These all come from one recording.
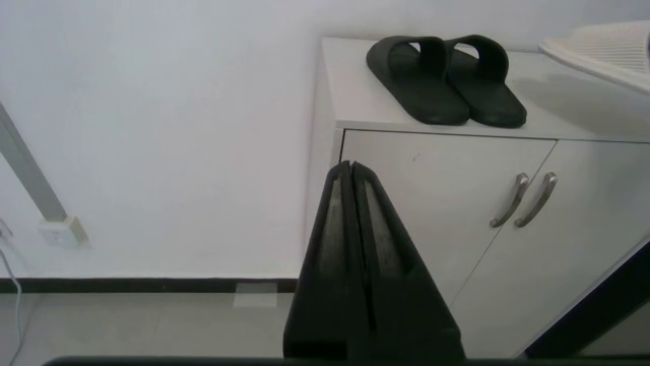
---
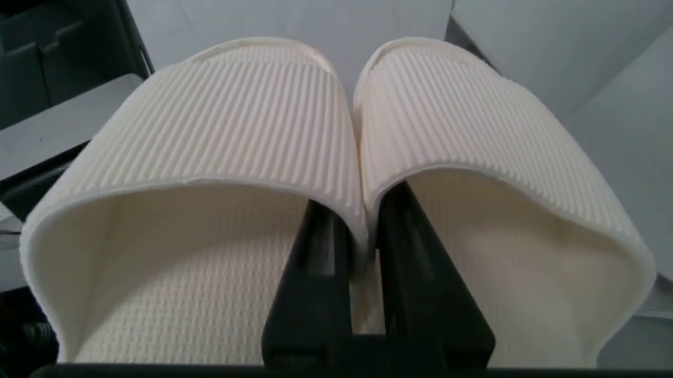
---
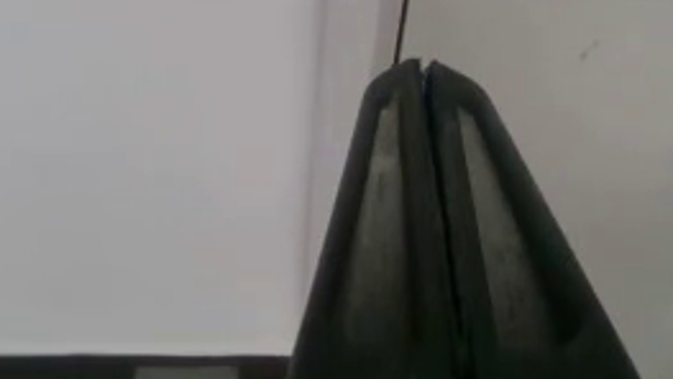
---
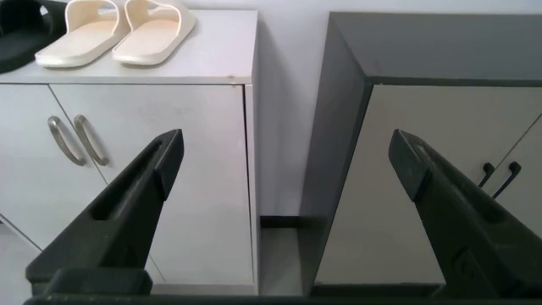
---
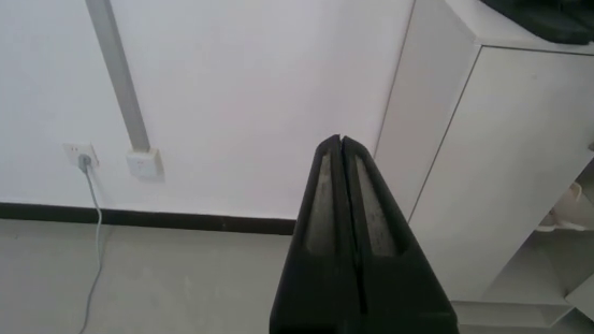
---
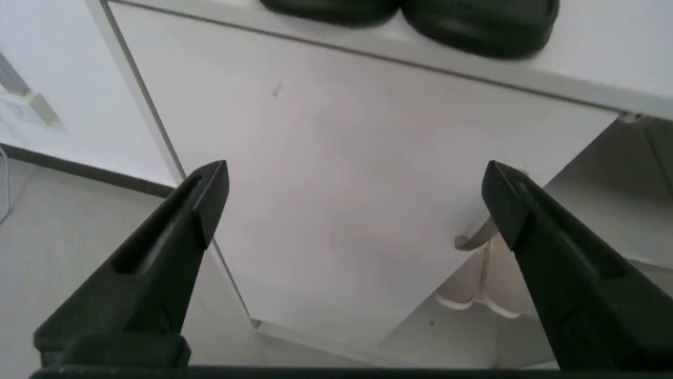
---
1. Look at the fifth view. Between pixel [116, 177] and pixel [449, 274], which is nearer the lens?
Pixel [449, 274].
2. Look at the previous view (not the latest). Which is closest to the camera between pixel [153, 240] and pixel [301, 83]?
Pixel [301, 83].
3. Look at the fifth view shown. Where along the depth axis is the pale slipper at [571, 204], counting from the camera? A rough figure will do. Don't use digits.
Seven hundred seventeen millimetres.
